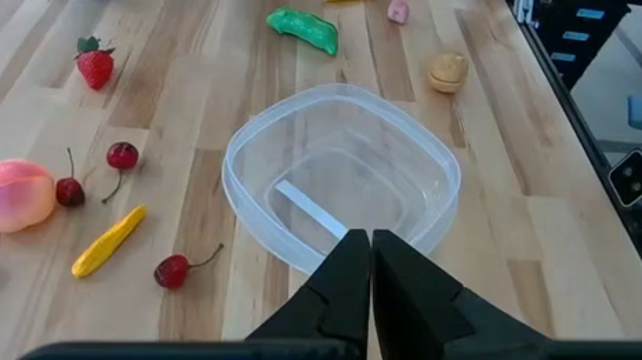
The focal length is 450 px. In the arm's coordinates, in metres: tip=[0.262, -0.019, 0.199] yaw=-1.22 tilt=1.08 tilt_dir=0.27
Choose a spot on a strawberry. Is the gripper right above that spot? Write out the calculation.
Strawberry: at (94, 60)
Going straight down, the gripper lands: below the picture
Offset right in the picture ≈ -0.216 m
Offset up in the picture ≈ 0.304 m
Picture right, in the arm's axes = (cos(yaw), sin(yaw)) = (cos(-1.22), sin(-1.22)) = (0.344, -0.939)
Picture up, in the arm's axes = (-sin(yaw), cos(yaw)) = (0.939, 0.344)
Move = offset right × picture right + offset up × picture up = -0.216 × (0.344, -0.939) + 0.304 × (0.939, 0.344) = (0.211, 0.307) m
Goal = tip + move = (0.262, -0.019) + (0.211, 0.307) = (0.473, 0.288) m
Distance to move = √(0.211² + 0.307²) = 0.373 m
Lined up (within 0.02 m)? 0.373 ≥ 0.02, so no
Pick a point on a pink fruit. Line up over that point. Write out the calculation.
Pink fruit: at (8, 189)
Going straight down, the gripper lands: below the picture
Offset right in the picture ≈ -0.214 m
Offset up in the picture ≈ 0.138 m
Picture right, in the arm's axes = (cos(yaw), sin(yaw)) = (cos(-1.22), sin(-1.22)) = (0.344, -0.939)
Picture up, in the arm's axes = (-sin(yaw), cos(yaw)) = (0.939, 0.344)
Move = offset right × picture right + offset up × picture up = -0.214 × (0.344, -0.939) + 0.138 × (0.939, 0.344) = (0.056, 0.248) m
Goal = tip + move = (0.262, -0.019) + (0.056, 0.248) = (0.318, 0.229) m
Distance to move = √(0.056² + 0.248²) = 0.254 m
Lined up before the move (within 0.02 m)? 0.254 ≥ 0.02, so no
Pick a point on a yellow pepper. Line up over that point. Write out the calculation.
Yellow pepper: at (107, 244)
Going straight down, the gripper lands: below the picture
Offset right in the picture ≈ -0.150 m
Offset up in the picture ≈ 0.120 m
Picture right, in the arm's axes = (cos(yaw), sin(yaw)) = (cos(-1.22), sin(-1.22)) = (0.344, -0.939)
Picture up, in the arm's axes = (-sin(yaw), cos(yaw)) = (0.939, 0.344)
Move = offset right × picture right + offset up × picture up = -0.150 × (0.344, -0.939) + 0.120 × (0.939, 0.344) = (0.061, 0.182) m
Goal = tip + move = (0.262, -0.019) + (0.061, 0.182) = (0.323, 0.163) m
Distance to move = √(0.061² + 0.182²) = 0.192 m
Lined up before the move (within 0.02 m)? 0.192 ≥ 0.02, so no
